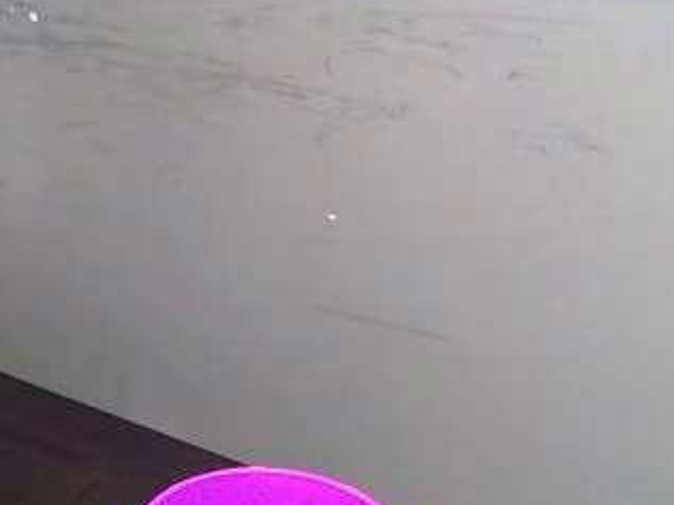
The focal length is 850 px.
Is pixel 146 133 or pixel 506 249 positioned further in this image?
pixel 146 133

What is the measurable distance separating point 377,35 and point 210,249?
254 mm

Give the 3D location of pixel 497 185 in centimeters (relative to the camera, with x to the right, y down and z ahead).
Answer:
(11.9, -5.0, 67.2)

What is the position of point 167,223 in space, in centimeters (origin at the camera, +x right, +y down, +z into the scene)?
(-16.3, -2.8, 80.3)

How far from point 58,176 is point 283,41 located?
0.290 meters

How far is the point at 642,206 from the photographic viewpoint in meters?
0.637

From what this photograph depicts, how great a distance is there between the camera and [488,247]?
68.9cm

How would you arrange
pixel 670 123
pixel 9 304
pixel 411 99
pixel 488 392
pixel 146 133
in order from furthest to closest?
pixel 9 304 > pixel 146 133 > pixel 488 392 > pixel 411 99 > pixel 670 123

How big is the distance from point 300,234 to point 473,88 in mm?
195

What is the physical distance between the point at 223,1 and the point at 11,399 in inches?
14.86

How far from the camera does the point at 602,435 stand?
27.73 inches

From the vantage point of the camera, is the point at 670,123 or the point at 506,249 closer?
the point at 670,123

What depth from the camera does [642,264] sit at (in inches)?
25.58

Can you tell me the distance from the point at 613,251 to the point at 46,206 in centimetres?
54.5

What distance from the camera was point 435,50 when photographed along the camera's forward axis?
65.7cm

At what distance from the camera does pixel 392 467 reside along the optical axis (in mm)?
796

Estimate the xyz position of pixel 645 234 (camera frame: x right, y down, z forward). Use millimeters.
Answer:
(217, -12, 642)

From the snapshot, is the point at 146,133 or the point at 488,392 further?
the point at 146,133

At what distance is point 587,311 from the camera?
26.61 inches

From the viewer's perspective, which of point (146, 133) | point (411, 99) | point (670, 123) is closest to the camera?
point (670, 123)

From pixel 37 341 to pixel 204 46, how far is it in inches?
16.34

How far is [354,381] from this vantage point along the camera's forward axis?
781mm

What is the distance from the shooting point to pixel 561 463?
72.7 centimetres
